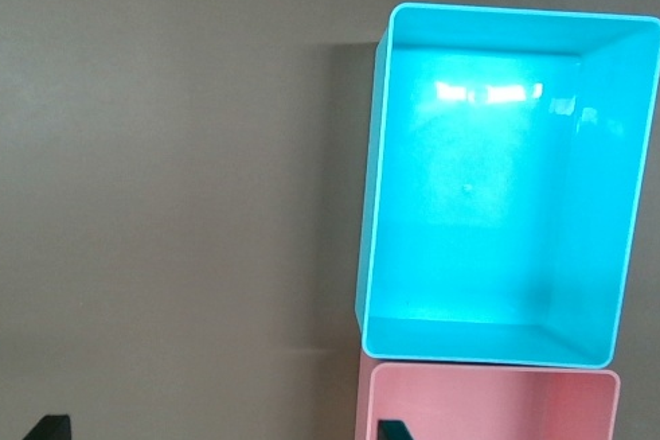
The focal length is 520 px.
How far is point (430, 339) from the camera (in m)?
0.539
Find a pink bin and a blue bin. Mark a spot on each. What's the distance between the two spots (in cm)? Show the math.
Pink bin: at (523, 433), depth ≈ 60.8 cm
Blue bin: at (511, 120), depth ≈ 56.0 cm
Gap across the image ≈ 36.0 cm
Depth gap = 60.8 - 56.0 = 4.8 cm
Total distance = √(gap across the image² + depth gap²) = √(36.0² + 4.8²) = 36.3 cm
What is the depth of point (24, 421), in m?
0.613
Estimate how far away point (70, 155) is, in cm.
56.6
